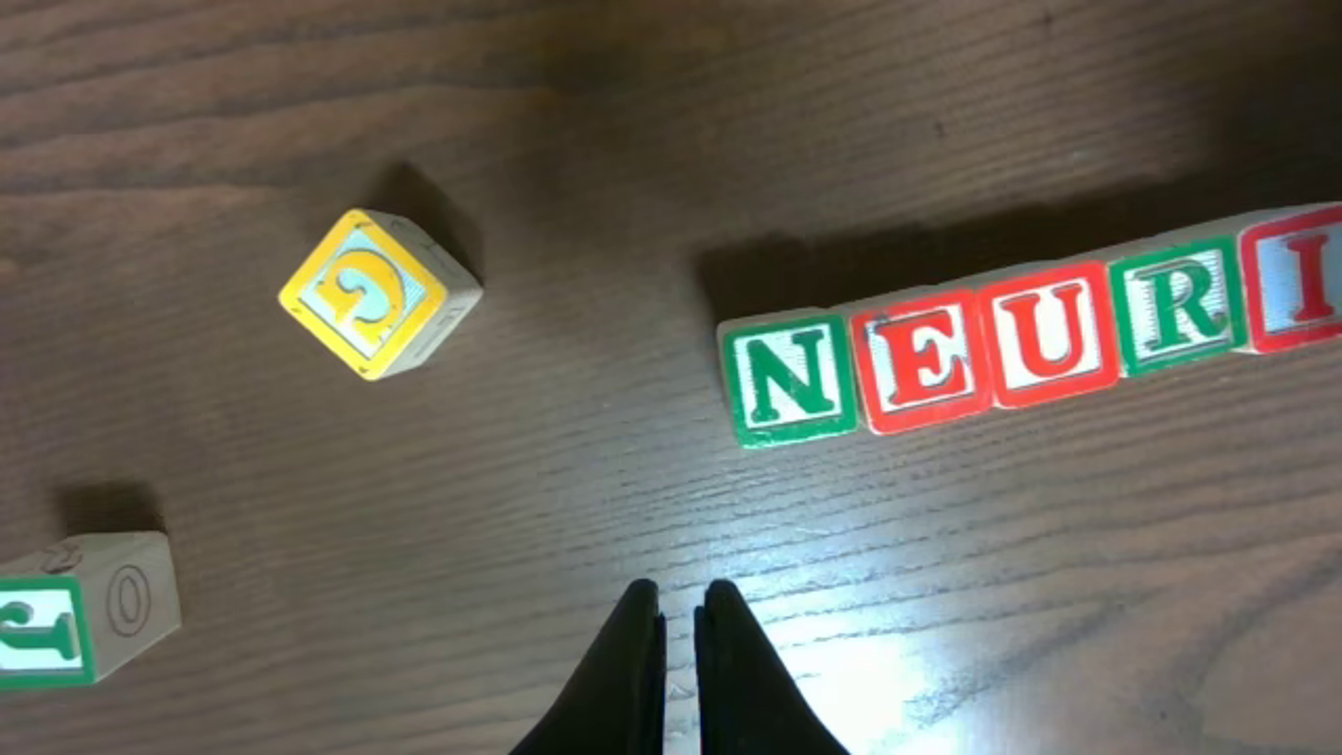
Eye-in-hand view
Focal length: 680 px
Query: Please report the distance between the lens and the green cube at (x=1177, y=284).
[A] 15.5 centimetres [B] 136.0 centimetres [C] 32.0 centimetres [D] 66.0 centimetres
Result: [A]
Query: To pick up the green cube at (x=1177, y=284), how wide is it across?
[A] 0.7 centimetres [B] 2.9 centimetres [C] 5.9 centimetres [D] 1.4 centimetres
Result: [B]
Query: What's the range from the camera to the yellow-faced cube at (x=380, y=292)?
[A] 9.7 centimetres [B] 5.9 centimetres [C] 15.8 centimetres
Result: [C]
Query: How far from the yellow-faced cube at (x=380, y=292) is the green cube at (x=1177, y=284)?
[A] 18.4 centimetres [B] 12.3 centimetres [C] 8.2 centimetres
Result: [A]
